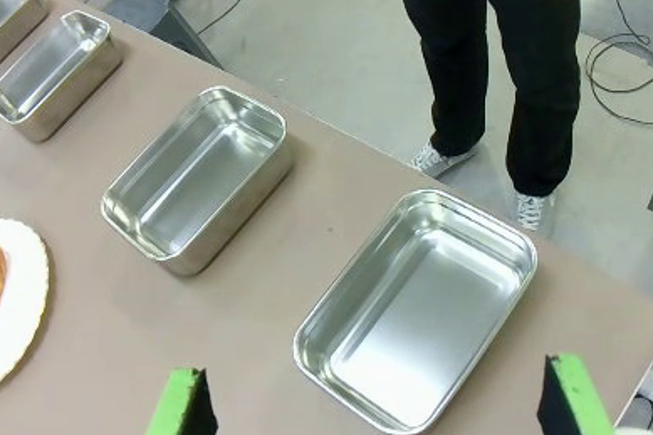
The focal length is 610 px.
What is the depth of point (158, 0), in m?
1.606
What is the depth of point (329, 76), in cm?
195.5
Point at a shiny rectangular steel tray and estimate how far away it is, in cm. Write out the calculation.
Location: (405, 323)
Edges: (346, 403), (484, 213)
Size in the image = √((484 - 346)² + (403 - 213)²) = 235 px
Real size ≈ 19.1 cm
Depth = focal length · real size / size in the image = 610 · 19.1 / 235 = 49.6 cm
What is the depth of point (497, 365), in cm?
46.8
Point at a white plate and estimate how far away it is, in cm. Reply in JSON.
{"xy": [17, 316], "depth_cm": 58.3}
